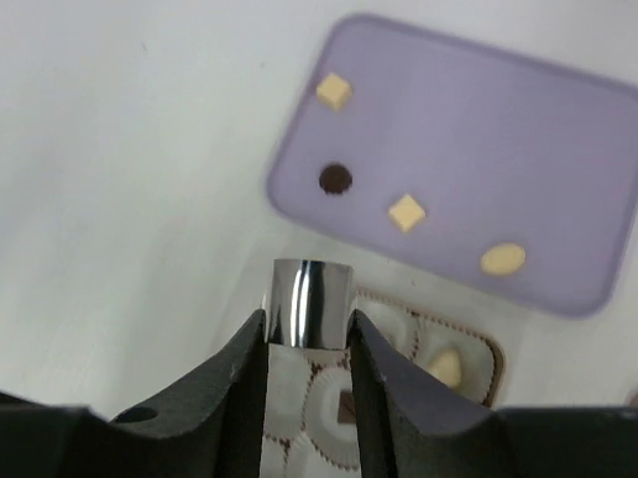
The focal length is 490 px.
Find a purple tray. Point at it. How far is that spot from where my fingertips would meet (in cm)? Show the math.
Where the fingertips would meet: pixel (307, 323), depth ≈ 14.9 cm
Purple tray: pixel (521, 150), depth ≈ 43.0 cm
Forward = object depth − fingertip depth = 43.0 − 14.9 = 28.1 cm
Right of the fingertips ≈ 18.7 cm
Down from the fingertips ≈ -11.5 cm
Distance = √(forward² + right² + down²) = √(28.1² + 18.7² + (-11.5)²) = 35.7 cm
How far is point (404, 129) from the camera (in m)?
0.45
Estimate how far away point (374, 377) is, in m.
0.10
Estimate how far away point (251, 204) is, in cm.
44.8
